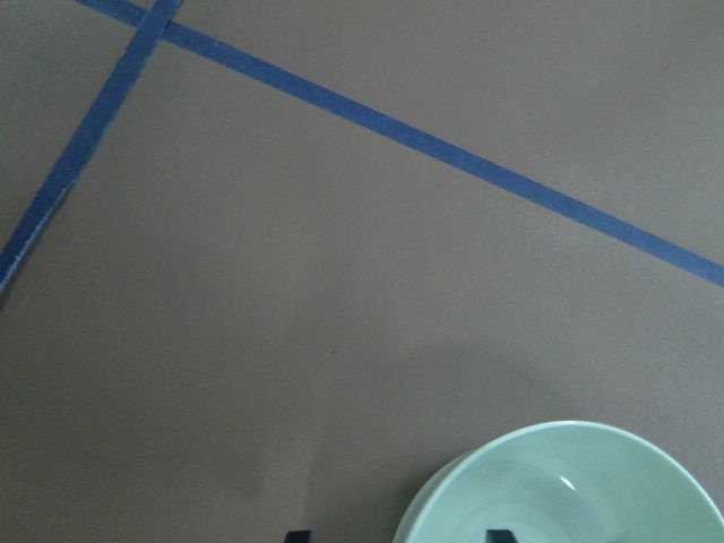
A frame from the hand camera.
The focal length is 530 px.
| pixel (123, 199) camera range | 8.0 in |
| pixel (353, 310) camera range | 8.3 in |
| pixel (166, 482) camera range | 7.2 in |
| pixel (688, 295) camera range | 9.5 in |
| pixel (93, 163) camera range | 8.0 in |
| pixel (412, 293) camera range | 8.5 in |
